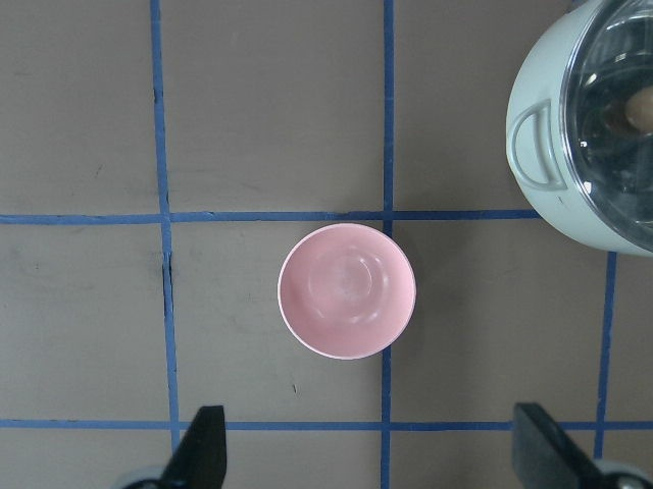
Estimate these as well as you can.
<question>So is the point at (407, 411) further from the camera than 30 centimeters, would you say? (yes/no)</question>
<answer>yes</answer>
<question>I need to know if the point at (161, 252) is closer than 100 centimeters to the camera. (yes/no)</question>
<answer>yes</answer>
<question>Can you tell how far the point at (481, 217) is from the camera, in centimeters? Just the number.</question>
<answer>50</answer>
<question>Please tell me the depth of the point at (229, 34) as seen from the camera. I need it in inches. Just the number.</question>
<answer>19</answer>
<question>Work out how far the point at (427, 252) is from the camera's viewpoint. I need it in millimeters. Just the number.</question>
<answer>508</answer>
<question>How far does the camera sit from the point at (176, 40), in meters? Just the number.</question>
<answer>0.49</answer>
